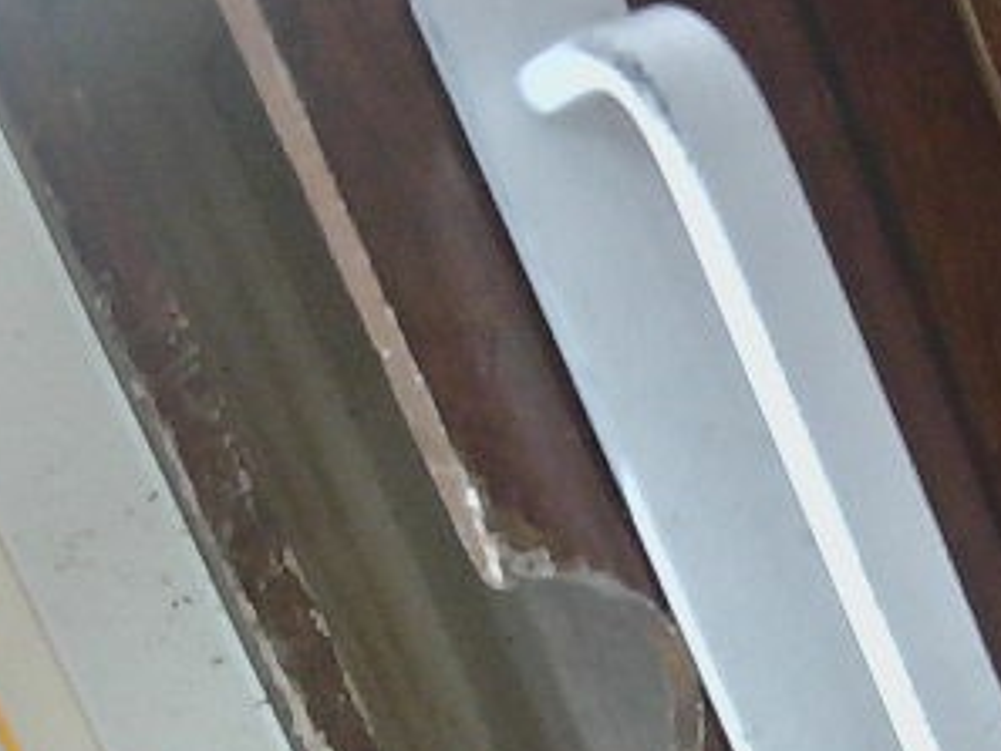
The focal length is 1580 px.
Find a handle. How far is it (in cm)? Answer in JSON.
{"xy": [621, 126], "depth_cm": 19.9}
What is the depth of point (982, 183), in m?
0.337
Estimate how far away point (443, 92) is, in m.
0.202
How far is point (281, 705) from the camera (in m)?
0.269
